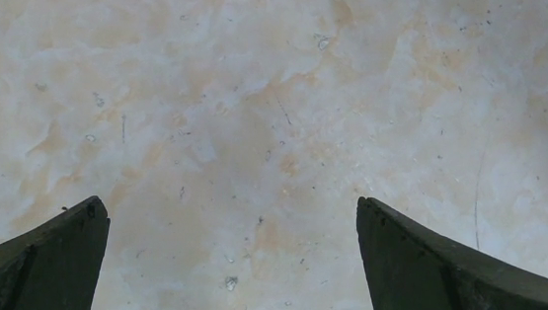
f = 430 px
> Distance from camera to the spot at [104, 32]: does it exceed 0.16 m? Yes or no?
Yes
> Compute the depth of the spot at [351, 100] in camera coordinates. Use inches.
It's 11.7 in away.
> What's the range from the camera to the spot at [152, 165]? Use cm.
It's about 27.0 cm away.
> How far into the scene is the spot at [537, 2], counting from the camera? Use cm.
Close to 32.6 cm.
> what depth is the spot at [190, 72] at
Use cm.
Approximately 27.9 cm.
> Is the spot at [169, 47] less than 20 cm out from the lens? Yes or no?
No
